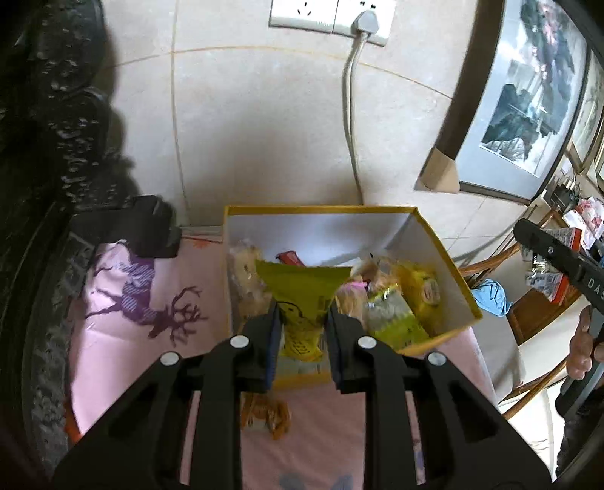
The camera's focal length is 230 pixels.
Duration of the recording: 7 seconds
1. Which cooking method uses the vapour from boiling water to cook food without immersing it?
Steaming
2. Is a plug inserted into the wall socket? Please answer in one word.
Yes
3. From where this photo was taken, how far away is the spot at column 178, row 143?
12.1in
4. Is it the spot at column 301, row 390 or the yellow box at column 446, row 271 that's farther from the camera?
the yellow box at column 446, row 271
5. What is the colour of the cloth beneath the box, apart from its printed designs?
Pale pink
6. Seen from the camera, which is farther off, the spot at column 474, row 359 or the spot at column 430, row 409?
the spot at column 474, row 359
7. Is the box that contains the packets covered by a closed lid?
No, the box is open at the top.
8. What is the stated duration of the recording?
7 seconds
